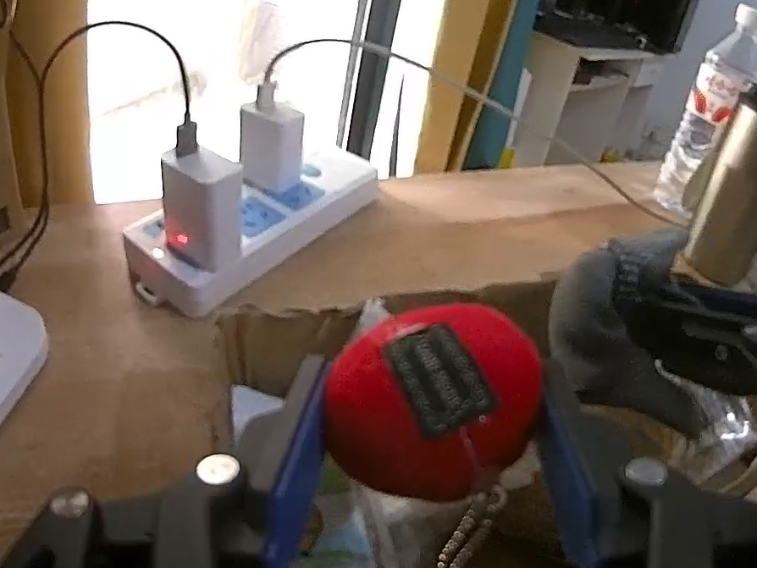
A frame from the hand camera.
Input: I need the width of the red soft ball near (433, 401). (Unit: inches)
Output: The red soft ball near (433, 401) is roughly 1.8 inches across.
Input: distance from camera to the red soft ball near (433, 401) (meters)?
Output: The red soft ball near (433, 401) sits 0.098 meters from the camera.
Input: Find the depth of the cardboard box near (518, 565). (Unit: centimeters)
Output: Seen from the camera, the cardboard box near (518, 565) lies at a depth of 18.8 centimeters.
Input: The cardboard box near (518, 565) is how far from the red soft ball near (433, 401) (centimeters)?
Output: A string stretched from the red soft ball near (433, 401) to the cardboard box near (518, 565) would measure 14.4 centimeters.
